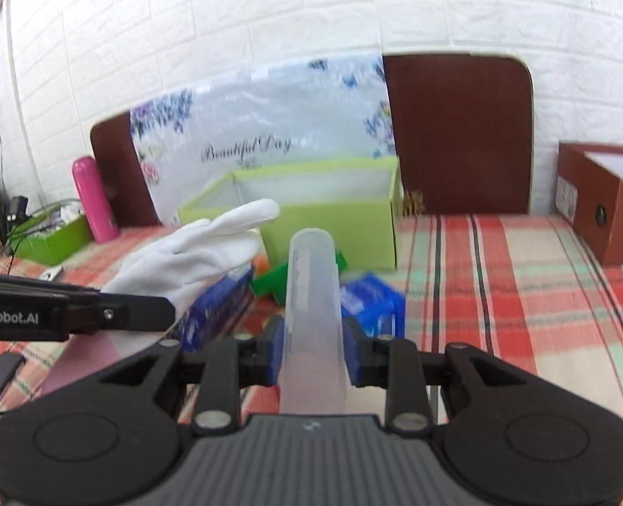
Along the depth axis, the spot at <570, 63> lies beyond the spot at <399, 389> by 25.4 centimetres.
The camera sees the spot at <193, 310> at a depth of 26.0 centimetres.
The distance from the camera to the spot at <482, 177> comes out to 43.9 centimetres.
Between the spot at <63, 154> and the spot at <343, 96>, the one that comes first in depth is the spot at <343, 96>.
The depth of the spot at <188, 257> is 17.1 centimetres.
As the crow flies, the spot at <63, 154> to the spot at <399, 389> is 97.1 centimetres.
